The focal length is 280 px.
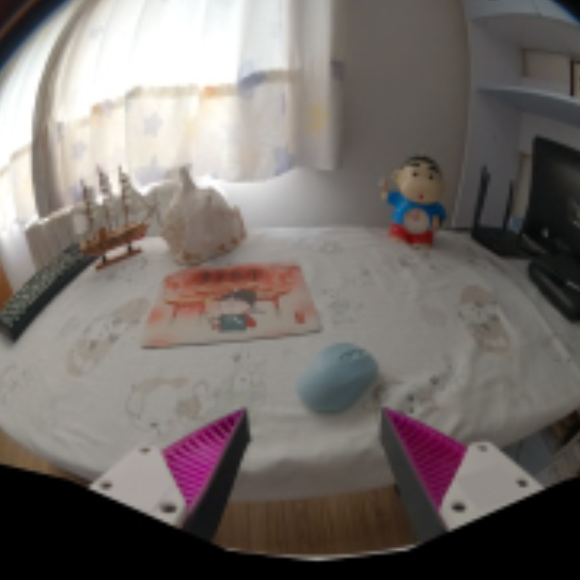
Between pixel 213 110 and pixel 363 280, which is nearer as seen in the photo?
pixel 363 280

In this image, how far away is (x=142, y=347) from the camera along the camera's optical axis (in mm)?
348

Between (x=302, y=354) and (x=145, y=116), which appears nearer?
(x=302, y=354)

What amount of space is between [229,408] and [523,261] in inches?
32.02

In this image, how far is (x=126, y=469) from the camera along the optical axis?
0.247ft

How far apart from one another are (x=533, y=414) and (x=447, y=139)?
0.88 metres

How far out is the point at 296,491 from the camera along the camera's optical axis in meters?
0.23

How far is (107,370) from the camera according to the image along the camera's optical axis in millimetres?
308

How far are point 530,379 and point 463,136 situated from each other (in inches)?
33.26

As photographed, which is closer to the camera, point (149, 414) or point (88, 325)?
point (149, 414)

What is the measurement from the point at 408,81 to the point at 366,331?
81.3 cm

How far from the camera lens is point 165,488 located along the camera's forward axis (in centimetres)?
6.9

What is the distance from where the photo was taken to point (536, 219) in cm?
52.5

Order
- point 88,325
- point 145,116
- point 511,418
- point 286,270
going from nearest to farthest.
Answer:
point 511,418 < point 88,325 < point 286,270 < point 145,116

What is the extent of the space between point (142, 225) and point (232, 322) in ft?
1.27

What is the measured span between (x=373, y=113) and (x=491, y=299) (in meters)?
0.64

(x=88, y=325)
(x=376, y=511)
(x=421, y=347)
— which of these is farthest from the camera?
(x=376, y=511)

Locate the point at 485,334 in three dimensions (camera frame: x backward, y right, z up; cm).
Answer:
(-35.6, 30.3, -6.7)

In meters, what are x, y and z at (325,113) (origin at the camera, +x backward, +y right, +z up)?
(-0.670, 0.085, 0.497)

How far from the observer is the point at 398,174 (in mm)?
576

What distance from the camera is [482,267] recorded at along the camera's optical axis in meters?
0.54

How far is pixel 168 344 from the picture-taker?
355mm

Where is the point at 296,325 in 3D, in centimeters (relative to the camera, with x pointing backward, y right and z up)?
(-39.1, 0.9, -4.9)
